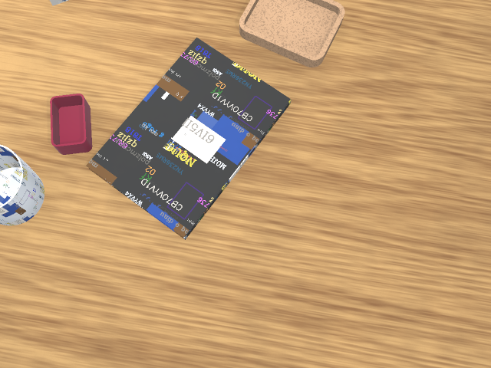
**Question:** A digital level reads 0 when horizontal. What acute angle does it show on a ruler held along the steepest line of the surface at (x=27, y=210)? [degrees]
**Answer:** 88°

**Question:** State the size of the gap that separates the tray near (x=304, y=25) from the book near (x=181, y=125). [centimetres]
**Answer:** 4.4 cm

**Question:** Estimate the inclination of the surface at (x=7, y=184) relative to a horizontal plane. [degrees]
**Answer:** 0°

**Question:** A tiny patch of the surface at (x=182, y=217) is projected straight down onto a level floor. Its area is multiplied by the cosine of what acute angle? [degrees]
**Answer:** 0°

